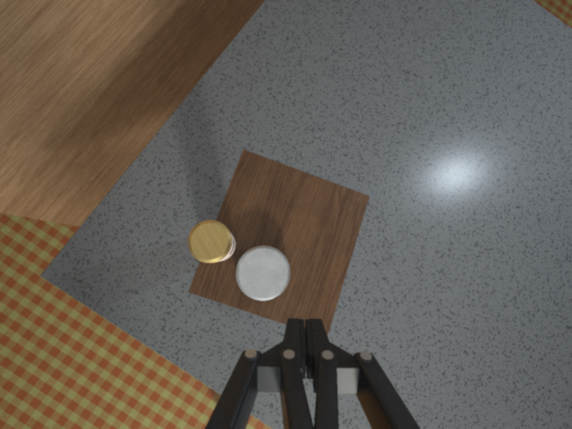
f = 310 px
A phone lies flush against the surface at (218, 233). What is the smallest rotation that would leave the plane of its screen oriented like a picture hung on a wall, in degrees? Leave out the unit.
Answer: 90
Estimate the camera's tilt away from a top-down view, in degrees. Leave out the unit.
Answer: 10
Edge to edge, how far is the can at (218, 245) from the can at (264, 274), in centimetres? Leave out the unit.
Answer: 1.5
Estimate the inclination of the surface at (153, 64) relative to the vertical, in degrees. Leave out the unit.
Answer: 0
